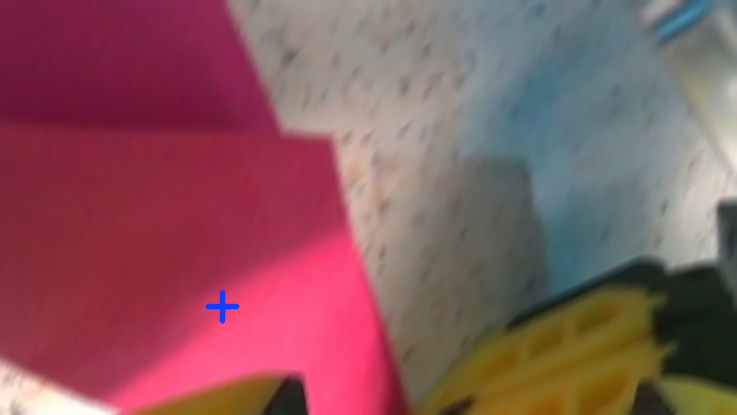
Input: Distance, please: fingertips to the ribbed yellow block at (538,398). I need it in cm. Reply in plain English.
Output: roughly 4.8 centimetres
